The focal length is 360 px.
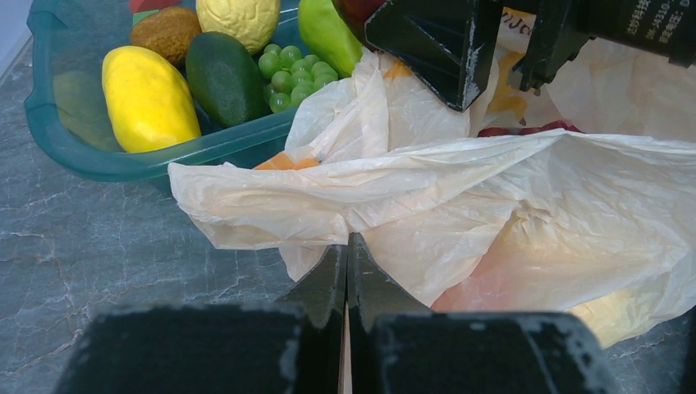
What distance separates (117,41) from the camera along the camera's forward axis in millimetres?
325

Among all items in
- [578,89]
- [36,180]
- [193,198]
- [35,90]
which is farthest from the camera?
[36,180]

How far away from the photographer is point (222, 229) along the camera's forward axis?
14.0 centimetres

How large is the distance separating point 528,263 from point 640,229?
0.05 meters

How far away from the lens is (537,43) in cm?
13.6

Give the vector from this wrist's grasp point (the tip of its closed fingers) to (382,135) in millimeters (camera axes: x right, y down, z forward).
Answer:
(16, -48, 17)

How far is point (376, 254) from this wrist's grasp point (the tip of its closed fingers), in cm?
1.4

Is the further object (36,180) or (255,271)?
(36,180)

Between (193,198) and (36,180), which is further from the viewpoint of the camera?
(36,180)

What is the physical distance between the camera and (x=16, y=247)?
25.7 cm

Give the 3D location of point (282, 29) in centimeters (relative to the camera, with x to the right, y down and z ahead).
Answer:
(-7.1, -16.9, 35.3)

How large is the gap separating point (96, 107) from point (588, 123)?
0.33 metres

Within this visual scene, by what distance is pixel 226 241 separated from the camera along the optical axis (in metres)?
0.14

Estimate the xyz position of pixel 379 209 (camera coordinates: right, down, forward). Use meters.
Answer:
(0.010, 0.004, 0.143)

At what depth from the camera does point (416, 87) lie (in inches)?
7.01

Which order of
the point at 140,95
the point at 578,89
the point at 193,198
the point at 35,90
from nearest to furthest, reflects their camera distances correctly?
the point at 193,198 < the point at 578,89 < the point at 35,90 < the point at 140,95

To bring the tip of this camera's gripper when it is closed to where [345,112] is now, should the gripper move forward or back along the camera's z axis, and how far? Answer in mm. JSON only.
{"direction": "forward", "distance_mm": 23}

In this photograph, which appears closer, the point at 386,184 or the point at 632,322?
the point at 386,184

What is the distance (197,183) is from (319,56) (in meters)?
0.21

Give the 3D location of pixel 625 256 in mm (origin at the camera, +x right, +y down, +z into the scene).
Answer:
(122, 26, 158)

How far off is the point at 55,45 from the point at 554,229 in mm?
339

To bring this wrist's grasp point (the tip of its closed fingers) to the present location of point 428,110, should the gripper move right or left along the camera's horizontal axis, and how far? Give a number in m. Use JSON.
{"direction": "right", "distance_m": 0.038}

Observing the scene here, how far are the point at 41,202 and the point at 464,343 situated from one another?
0.35m

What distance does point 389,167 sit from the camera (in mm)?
138

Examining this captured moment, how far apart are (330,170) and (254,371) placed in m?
0.11

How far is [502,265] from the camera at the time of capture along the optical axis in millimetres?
170

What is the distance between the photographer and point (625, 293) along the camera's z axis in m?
0.17
